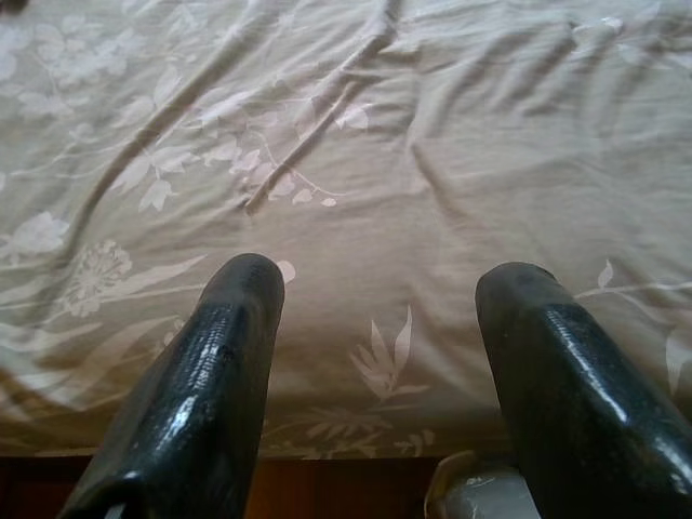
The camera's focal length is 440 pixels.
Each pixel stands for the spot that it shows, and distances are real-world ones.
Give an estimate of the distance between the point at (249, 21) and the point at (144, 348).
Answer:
Around 33.0 cm.
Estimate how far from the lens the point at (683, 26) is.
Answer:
Around 36.0 cm.
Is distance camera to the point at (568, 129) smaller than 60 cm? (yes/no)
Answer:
yes
